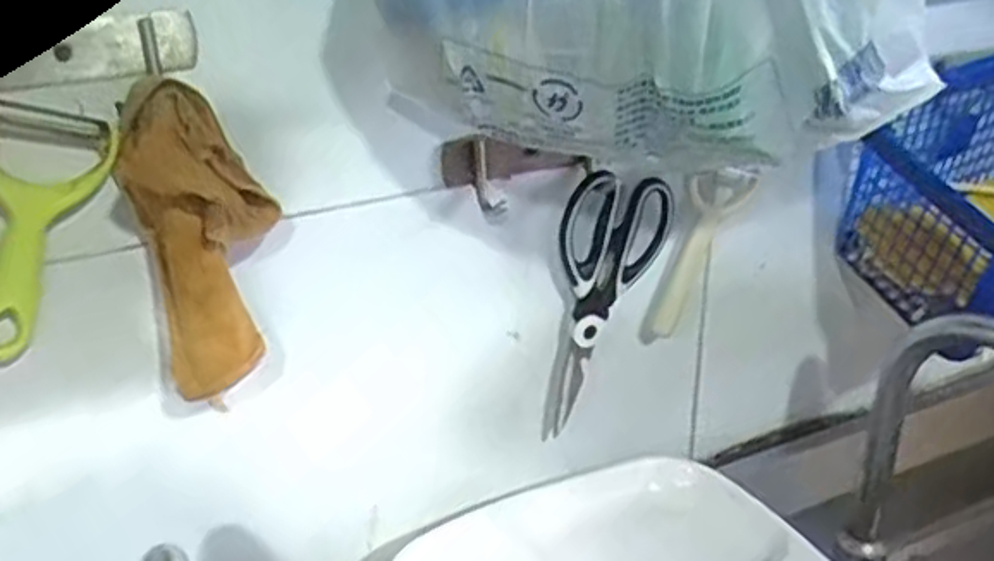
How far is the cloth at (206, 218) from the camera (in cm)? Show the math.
Edges: (148, 76), (236, 383)
True size ≈ 16.9 cm
Apparent size = √((236 - 148)² + (383 - 76)²) = 319 px
Focal length ≈ 980 px
Depth = focal length · true size / apparent size = 980 · 16.9 / 319 = 51.9 cm
